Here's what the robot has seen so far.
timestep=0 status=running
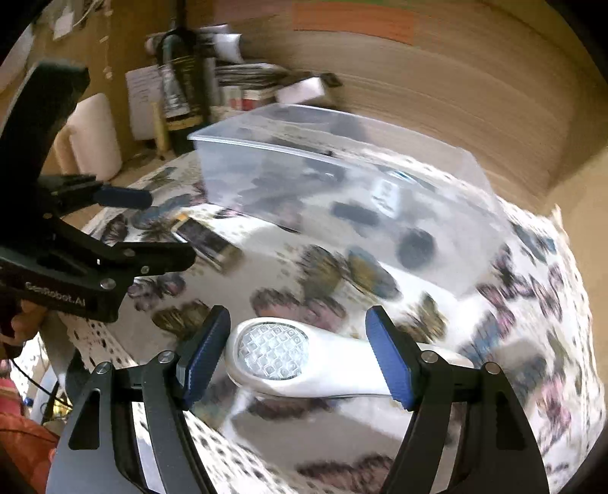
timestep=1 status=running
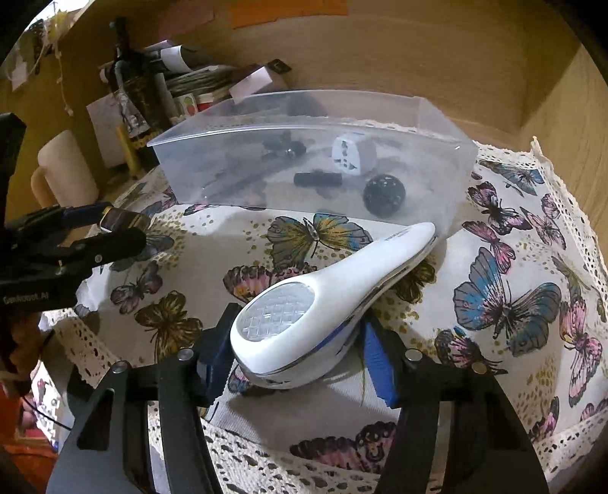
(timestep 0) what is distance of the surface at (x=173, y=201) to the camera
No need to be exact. roughly 0.22 m
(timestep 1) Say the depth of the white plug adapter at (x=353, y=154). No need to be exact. roughly 0.13 m
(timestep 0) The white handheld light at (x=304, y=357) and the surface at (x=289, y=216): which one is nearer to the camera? the white handheld light at (x=304, y=357)
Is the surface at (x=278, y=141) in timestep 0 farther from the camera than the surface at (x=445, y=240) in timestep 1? yes
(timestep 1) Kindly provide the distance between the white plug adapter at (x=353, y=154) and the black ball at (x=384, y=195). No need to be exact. roughly 0.04 m
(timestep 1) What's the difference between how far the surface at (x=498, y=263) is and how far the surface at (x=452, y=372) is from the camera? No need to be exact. roughly 0.07 m
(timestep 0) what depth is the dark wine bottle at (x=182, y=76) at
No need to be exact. roughly 0.23 m
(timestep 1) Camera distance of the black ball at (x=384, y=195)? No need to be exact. roughly 0.15 m
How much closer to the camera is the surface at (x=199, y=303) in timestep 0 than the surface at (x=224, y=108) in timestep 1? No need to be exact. 0.11 m
